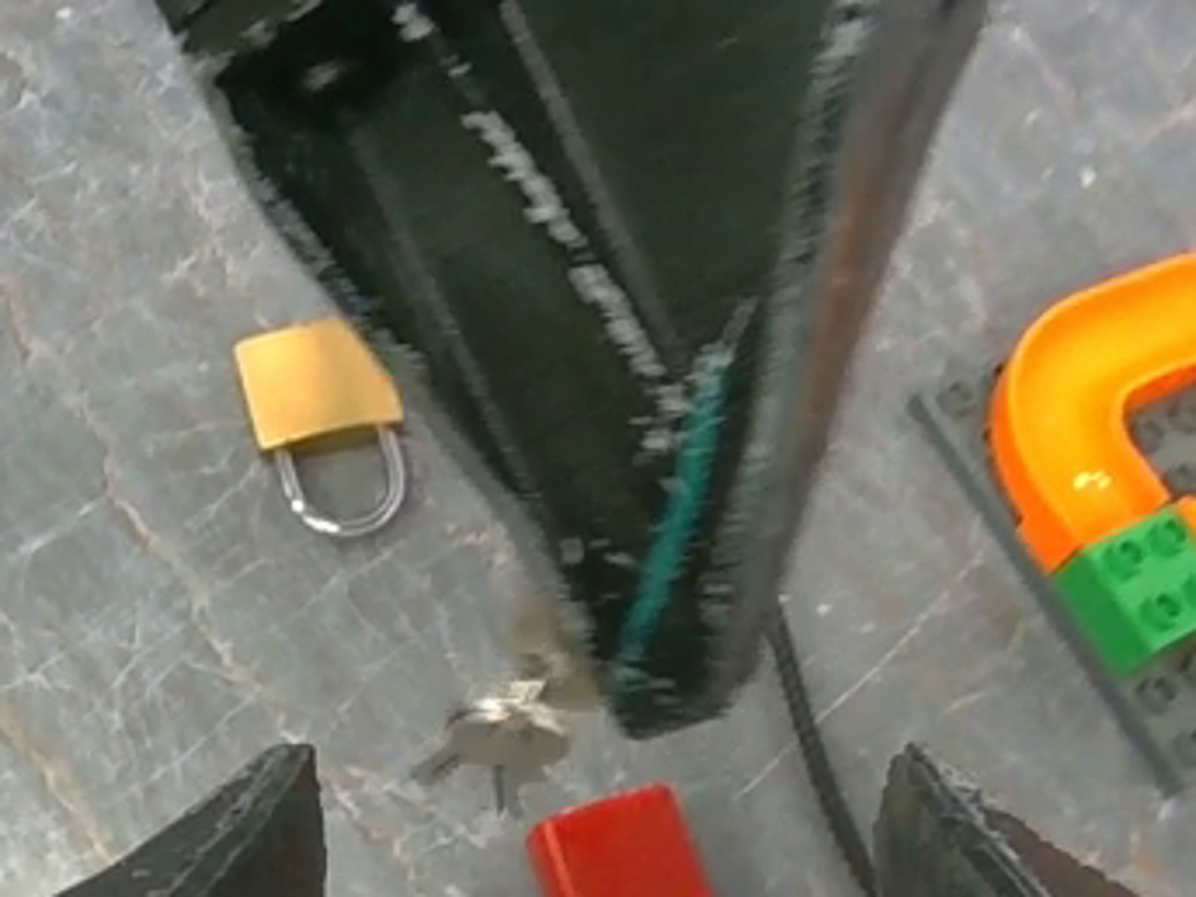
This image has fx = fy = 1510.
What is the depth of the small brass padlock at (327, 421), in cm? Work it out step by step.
True size: about 5.5 cm
Endpoints: (306, 323), (353, 537)
Size in pixels = sqrt((353 - 306)^2 + (537 - 323)^2) = 219 px
Distance from the camera = focal length * true size / size in pixels = 1510 * 5.5 / 219 = 37.9 cm
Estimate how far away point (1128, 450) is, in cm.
39.3
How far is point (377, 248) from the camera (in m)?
0.148
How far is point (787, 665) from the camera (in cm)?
37.2
